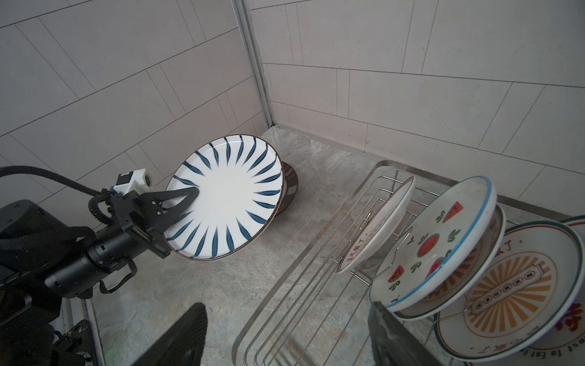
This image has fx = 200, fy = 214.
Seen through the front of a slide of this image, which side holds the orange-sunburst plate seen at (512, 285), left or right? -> right
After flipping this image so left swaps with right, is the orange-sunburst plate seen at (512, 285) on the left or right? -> left
